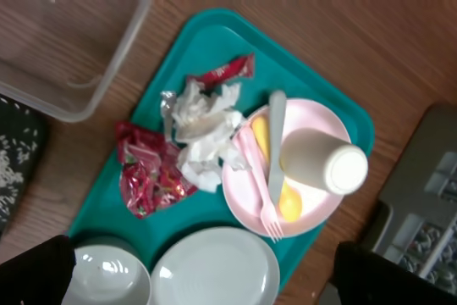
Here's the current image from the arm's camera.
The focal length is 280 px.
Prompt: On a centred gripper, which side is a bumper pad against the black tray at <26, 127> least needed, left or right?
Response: Right

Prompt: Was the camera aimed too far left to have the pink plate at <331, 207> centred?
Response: Yes

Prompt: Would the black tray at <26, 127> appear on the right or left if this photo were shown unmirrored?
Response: Left

